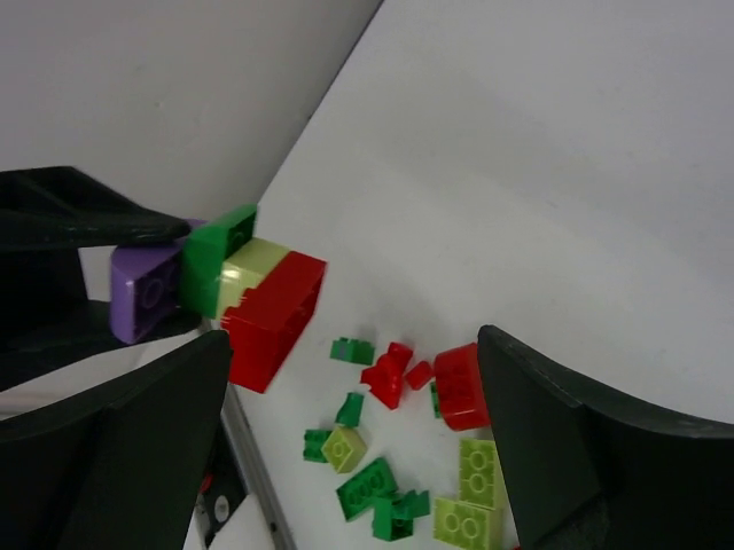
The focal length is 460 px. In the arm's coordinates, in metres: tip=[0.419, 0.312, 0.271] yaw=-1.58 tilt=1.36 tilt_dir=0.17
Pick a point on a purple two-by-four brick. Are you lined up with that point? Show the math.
Purple two-by-four brick: at (143, 272)
Where the gripper would land if lowered straight down: (584, 408)
Error right in the image ≈ -0.070 m
Error up in the image ≈ 0.030 m
Image right, in the arm's axes = (cos(yaw), sin(yaw)) = (cos(-1.58), sin(-1.58)) = (-0.009, -1.000)
Image up, in the arm's axes = (-sin(yaw), cos(yaw)) = (1.000, -0.009)
Move = error right × image right + error up × image up = -0.070 × (-0.009, -1.000) + 0.030 × (1.000, -0.009) = (0.031, 0.070) m
Target = tip + move = (0.419, 0.312) + (0.031, 0.070) = (0.450, 0.382) m
Distance to move = √(0.031² + 0.070²) = 0.077 m
Lined up (within 0.02 m)? 0.077 ≥ 0.02, so no
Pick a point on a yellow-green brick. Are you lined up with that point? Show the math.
Yellow-green brick: at (248, 266)
Where the gripper would land if lowered straight down: (584, 408)
Error right in the image ≈ -0.055 m
Error up in the image ≈ 0.040 m
Image right, in the arm's axes = (cos(yaw), sin(yaw)) = (cos(-1.58), sin(-1.58)) = (-0.009, -1.000)
Image up, in the arm's axes = (-sin(yaw), cos(yaw)) = (1.000, -0.009)
Move = error right × image right + error up × image up = -0.055 × (-0.009, -1.000) + 0.040 × (1.000, -0.009) = (0.040, 0.055) m
Target = tip + move = (0.419, 0.312) + (0.040, 0.055) = (0.459, 0.367) m
Distance to move = √(0.040² + 0.055²) = 0.068 m
Lined up (within 0.02 m)? 0.068 ≥ 0.02, so no
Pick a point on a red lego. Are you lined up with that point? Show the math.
Red lego: at (462, 403)
Where the gripper would land if lowered straight down: (584, 408)
Error right in the image ≈ -0.071 m
Error up in the image ≈ 0.006 m
Image right, in the arm's axes = (cos(yaw), sin(yaw)) = (cos(-1.58), sin(-1.58)) = (-0.009, -1.000)
Image up, in the arm's axes = (-sin(yaw), cos(yaw)) = (1.000, -0.009)
Move = error right × image right + error up × image up = -0.071 × (-0.009, -1.000) + 0.006 × (1.000, -0.009) = (0.007, 0.071) m
Target = tip + move = (0.419, 0.312) + (0.007, 0.071) = (0.426, 0.383) m
Distance to move = √(0.007² + 0.071²) = 0.071 m
Lined up (within 0.02 m)? 0.071 ≥ 0.02, so no
